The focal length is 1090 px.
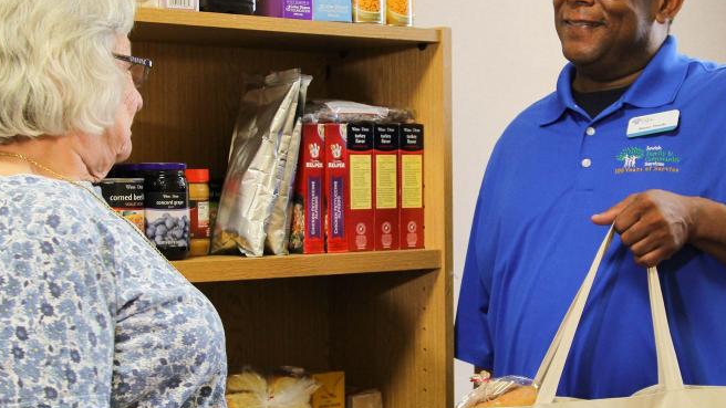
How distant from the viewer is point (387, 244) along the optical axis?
2.08 metres

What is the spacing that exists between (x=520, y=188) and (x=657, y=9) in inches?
15.2

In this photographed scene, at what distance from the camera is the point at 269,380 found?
2132 millimetres

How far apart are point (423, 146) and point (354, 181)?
0.57 feet

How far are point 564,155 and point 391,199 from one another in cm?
37

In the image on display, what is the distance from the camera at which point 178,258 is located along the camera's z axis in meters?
1.85

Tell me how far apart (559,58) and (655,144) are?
3.63 feet

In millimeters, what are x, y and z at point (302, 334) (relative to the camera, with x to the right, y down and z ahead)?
(-132, 286, 2399)

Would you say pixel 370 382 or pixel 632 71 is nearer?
pixel 632 71

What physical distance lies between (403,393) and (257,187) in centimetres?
55

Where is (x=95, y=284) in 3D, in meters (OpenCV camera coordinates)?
(-0.29, 0.09, 1.20)

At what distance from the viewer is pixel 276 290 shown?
7.70ft

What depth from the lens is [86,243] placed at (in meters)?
1.20

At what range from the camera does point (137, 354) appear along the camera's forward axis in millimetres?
1252

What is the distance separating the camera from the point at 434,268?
2.10 metres

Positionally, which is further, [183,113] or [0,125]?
[183,113]

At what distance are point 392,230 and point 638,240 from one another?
61 centimetres

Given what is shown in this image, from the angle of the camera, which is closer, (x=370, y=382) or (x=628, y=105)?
(x=628, y=105)

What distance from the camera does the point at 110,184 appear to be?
1810 mm

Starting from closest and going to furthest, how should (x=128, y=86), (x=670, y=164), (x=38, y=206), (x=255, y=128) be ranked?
(x=38, y=206), (x=128, y=86), (x=670, y=164), (x=255, y=128)

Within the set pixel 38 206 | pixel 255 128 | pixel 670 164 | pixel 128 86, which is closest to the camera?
pixel 38 206

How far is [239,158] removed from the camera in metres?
2.05

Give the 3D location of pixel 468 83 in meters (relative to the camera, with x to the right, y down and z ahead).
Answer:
(0.26, -0.30, 2.68)
